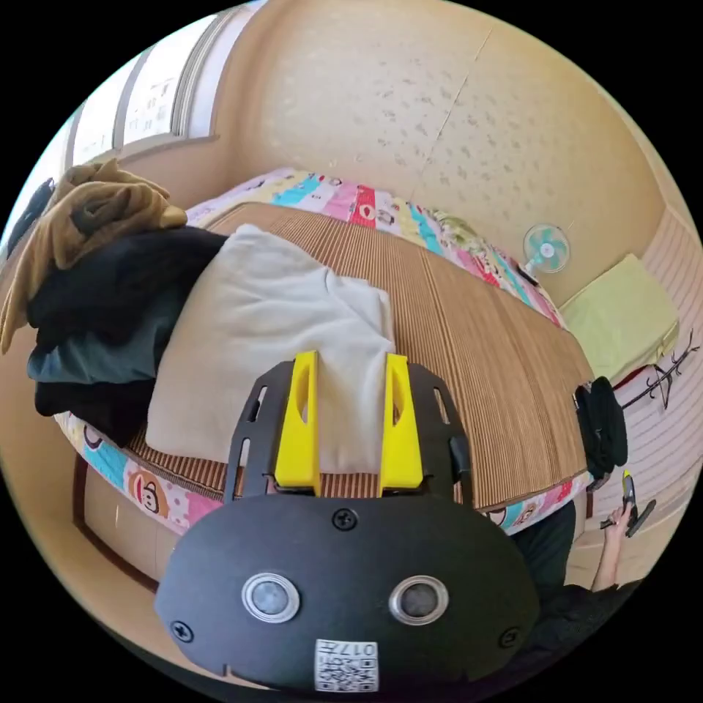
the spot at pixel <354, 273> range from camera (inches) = 20.3
